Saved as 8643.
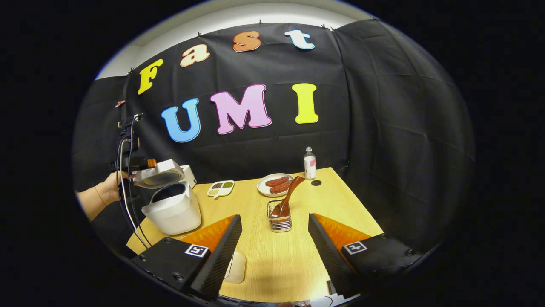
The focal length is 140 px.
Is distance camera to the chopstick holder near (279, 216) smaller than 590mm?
yes
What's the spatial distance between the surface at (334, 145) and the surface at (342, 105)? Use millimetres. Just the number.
338
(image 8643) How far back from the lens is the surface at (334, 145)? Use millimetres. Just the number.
918
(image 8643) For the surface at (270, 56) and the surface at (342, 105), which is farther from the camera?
surface at (342, 105)
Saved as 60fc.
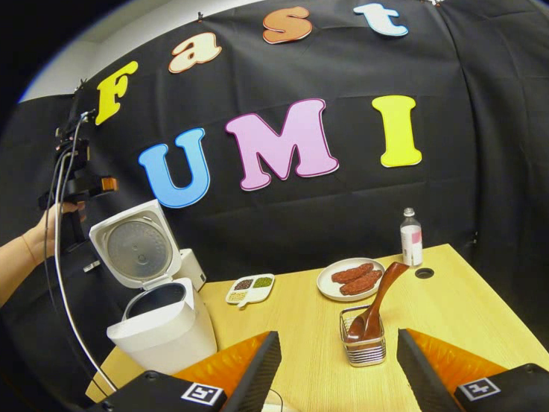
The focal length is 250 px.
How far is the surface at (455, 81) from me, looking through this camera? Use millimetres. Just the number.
614
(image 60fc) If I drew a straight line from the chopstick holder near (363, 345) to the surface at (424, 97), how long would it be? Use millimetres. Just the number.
902
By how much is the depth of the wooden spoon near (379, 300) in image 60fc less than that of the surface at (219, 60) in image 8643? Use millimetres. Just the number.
257
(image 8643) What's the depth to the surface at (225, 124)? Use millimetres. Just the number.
805
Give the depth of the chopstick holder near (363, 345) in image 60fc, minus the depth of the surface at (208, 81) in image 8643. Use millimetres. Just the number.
-364
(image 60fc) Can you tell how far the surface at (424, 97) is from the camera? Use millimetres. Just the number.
665
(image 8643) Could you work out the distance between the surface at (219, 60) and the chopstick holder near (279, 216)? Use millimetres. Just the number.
1036
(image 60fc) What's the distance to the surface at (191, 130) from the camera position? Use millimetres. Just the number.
839
